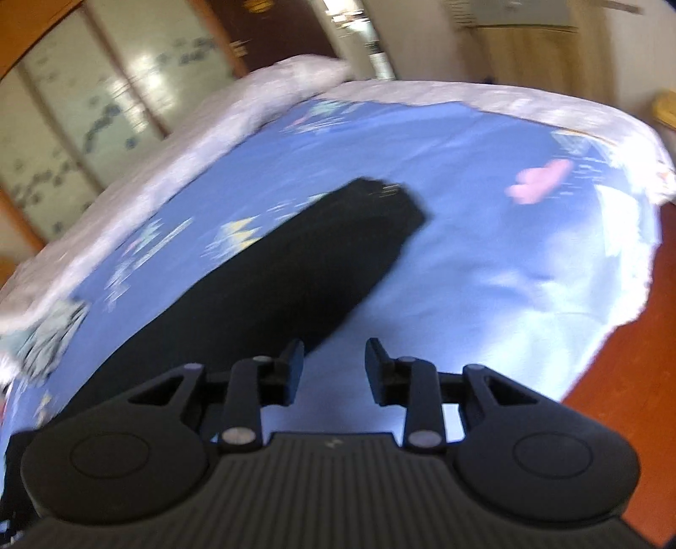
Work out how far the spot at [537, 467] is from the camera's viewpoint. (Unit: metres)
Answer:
0.041
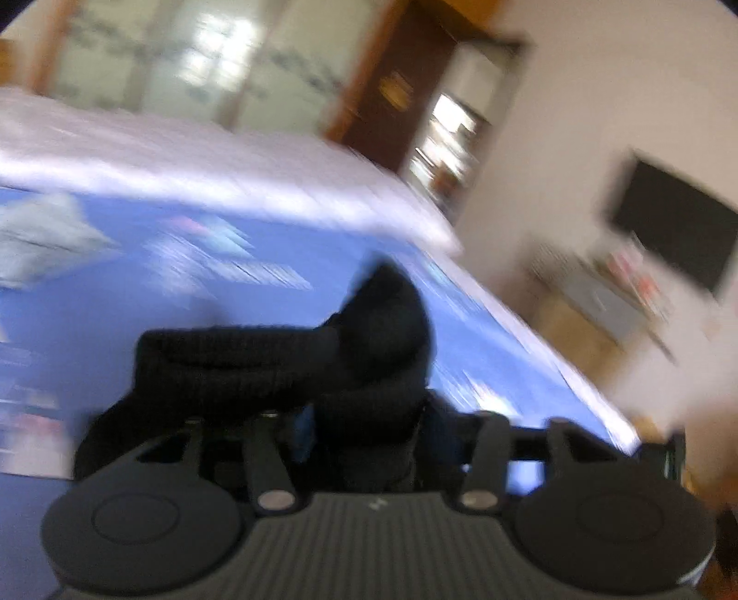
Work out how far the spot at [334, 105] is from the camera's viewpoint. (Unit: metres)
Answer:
1.891
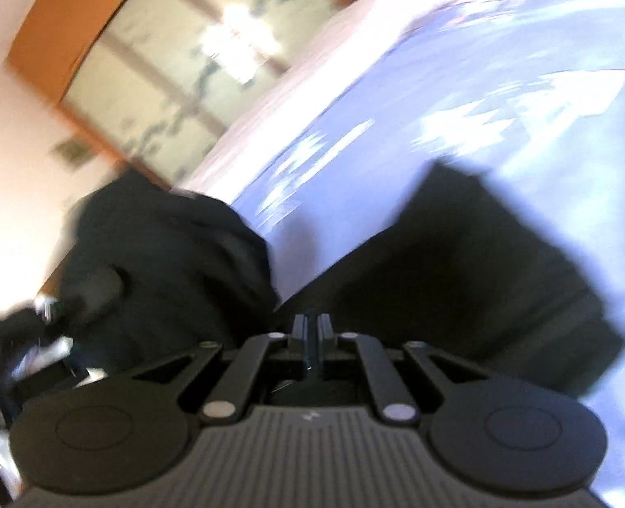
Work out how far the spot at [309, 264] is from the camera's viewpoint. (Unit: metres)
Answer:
0.402
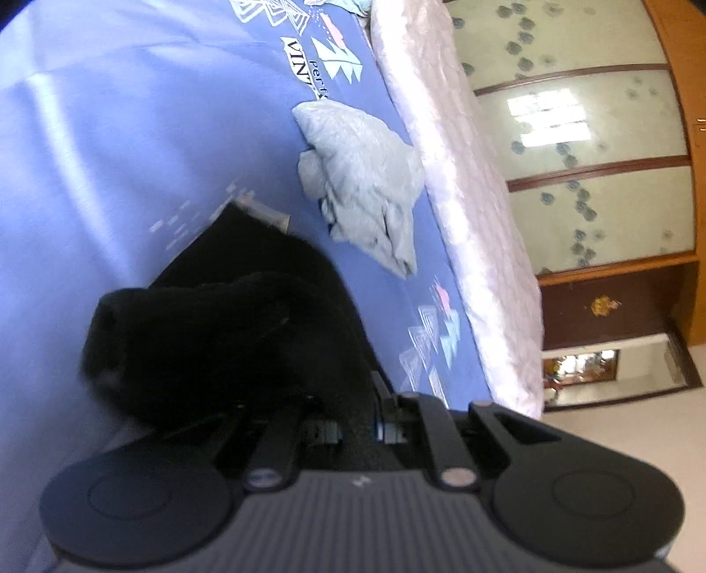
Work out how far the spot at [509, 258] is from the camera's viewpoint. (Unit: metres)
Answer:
0.981
